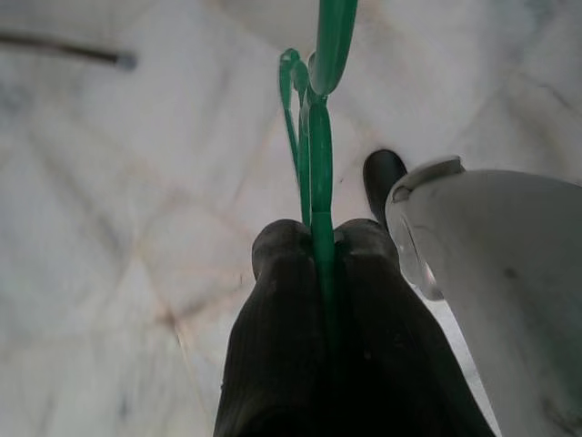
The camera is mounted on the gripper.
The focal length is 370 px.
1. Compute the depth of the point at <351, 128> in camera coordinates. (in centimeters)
59.4 cm
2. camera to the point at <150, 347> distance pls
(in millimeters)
679 mm
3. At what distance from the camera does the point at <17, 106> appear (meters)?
0.662 m
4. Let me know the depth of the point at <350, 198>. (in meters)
0.608 m
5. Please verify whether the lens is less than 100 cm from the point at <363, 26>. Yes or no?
yes
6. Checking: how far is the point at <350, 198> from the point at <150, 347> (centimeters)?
45.3 cm
